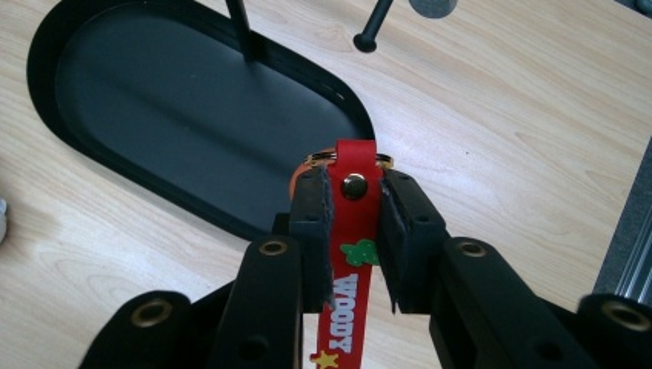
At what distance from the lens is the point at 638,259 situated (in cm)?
99.2

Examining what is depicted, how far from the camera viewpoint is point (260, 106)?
0.299 metres

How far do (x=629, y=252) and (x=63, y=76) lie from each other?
1.371 meters

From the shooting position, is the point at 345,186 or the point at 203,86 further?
the point at 203,86

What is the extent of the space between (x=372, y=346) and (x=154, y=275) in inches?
7.67

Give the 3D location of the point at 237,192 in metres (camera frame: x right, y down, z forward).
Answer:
(-0.076, 0.008, 0.291)

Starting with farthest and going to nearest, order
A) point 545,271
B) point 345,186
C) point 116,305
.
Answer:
point 545,271
point 116,305
point 345,186

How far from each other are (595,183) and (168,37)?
0.420 meters

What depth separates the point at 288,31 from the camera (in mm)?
311

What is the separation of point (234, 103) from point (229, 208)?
0.093 metres

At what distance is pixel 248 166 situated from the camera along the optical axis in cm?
29.3

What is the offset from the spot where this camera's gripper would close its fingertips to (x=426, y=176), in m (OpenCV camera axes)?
(0.083, -0.014, 0.192)

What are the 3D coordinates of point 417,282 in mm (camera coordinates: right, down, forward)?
(22, 23, 80)

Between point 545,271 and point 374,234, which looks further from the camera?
point 545,271

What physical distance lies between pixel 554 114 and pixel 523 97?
0.111ft

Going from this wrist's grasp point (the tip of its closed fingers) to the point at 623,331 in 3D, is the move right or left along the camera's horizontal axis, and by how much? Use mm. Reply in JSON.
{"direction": "right", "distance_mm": 40}

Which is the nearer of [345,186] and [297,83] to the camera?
[345,186]

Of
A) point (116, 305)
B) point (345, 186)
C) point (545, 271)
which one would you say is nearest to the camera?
point (345, 186)

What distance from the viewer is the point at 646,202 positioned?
100.8 centimetres

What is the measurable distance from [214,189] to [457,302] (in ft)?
0.842

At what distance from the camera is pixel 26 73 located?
26.5 centimetres

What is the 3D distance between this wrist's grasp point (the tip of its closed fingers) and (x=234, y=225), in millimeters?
197

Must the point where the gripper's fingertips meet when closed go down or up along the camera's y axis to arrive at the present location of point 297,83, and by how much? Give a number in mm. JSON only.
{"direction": "up", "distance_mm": 98}

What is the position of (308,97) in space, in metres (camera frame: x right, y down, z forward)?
(-0.015, -0.078, 0.302)

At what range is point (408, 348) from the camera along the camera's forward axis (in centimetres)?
28.7

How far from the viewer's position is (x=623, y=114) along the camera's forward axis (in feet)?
1.057

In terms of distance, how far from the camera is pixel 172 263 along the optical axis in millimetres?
283
